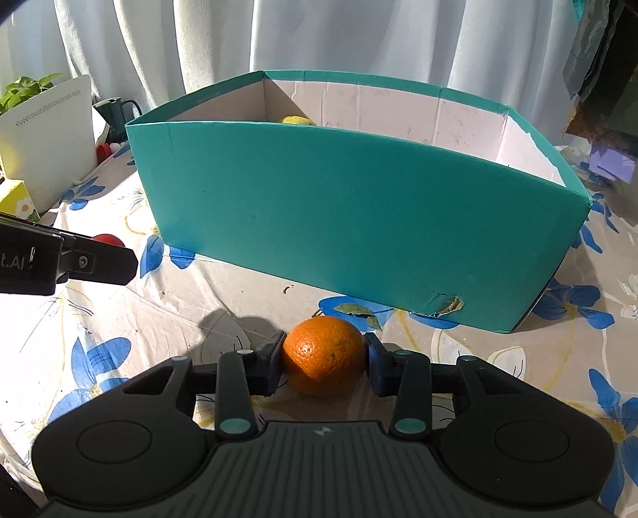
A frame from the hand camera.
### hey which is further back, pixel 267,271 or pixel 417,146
pixel 267,271

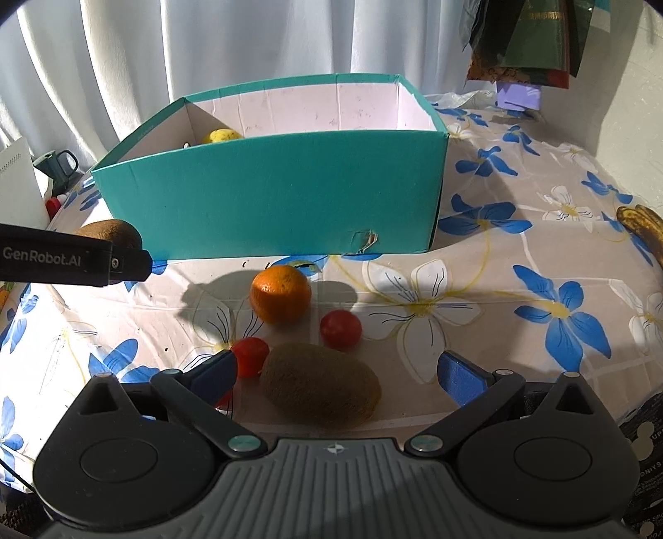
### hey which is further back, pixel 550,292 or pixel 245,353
pixel 550,292

